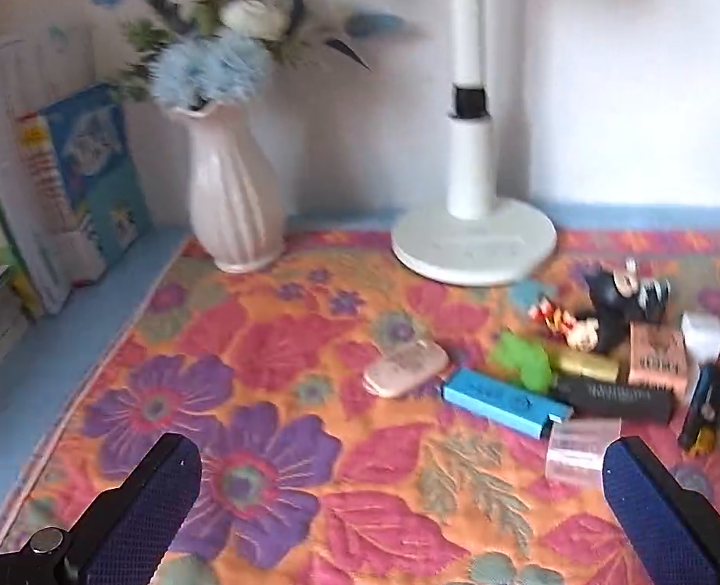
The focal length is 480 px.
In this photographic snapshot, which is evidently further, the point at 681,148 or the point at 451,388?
the point at 681,148

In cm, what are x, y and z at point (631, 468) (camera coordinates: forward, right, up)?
(8.8, 5.8, -3.9)

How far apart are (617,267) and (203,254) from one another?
16.28 inches

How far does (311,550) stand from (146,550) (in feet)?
0.520

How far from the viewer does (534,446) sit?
0.253 meters

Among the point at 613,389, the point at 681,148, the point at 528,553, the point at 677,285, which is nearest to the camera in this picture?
the point at 528,553

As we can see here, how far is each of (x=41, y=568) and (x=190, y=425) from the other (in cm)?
24.7

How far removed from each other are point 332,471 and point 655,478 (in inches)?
8.05

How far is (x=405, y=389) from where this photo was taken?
0.981 ft

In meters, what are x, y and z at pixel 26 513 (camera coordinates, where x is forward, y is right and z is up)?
(0.230, -0.218, -0.138)

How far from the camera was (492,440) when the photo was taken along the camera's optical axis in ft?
0.864

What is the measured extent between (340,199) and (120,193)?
0.922 ft

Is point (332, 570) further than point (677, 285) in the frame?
No

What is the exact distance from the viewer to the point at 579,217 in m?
0.477

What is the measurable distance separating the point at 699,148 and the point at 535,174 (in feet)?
0.728

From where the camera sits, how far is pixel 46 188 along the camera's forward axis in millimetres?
427

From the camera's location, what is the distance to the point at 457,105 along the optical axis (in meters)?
0.416

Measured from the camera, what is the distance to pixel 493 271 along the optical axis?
1.271 feet

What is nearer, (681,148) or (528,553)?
(528,553)

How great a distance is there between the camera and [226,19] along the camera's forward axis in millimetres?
340

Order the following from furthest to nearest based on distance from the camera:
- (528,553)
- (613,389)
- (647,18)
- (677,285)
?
(647,18) > (677,285) > (613,389) > (528,553)

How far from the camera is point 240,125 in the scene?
0.399 meters

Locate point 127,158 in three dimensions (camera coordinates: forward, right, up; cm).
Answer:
(55.4, -30.3, 17.2)
